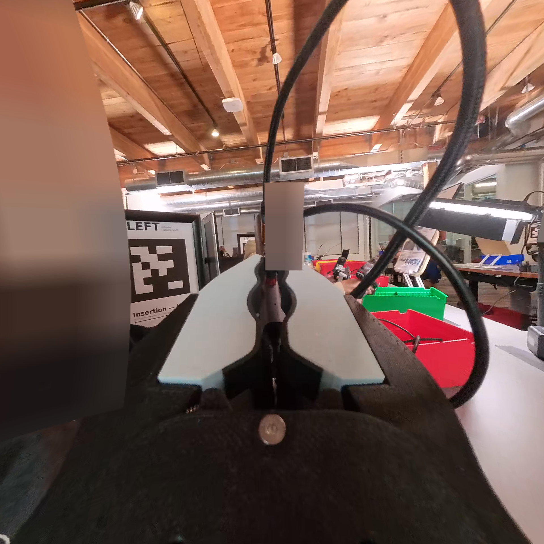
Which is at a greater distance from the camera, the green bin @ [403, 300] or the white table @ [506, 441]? green bin
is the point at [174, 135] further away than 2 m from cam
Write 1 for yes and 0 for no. 1
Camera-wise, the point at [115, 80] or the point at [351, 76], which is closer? point at [115, 80]
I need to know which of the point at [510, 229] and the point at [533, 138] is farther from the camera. point at [533, 138]
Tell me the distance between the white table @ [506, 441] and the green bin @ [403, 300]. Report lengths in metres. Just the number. 0.58
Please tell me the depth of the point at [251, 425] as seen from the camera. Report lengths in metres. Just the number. 0.05
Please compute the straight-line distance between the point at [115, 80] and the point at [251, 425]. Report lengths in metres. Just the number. 3.83
